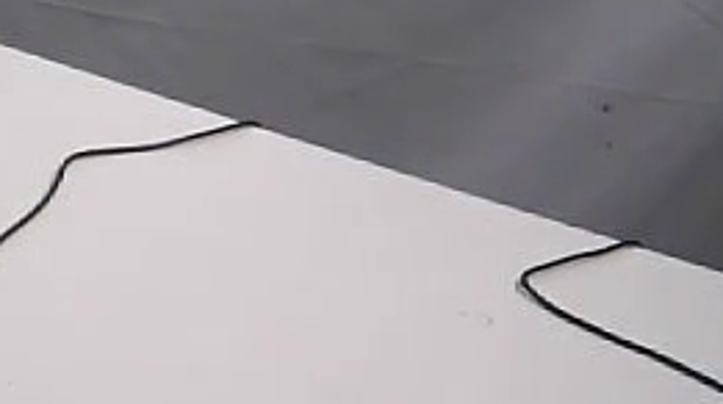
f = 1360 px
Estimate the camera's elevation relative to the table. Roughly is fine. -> roughly 10 inches
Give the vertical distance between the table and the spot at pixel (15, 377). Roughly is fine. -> roughly 0 inches
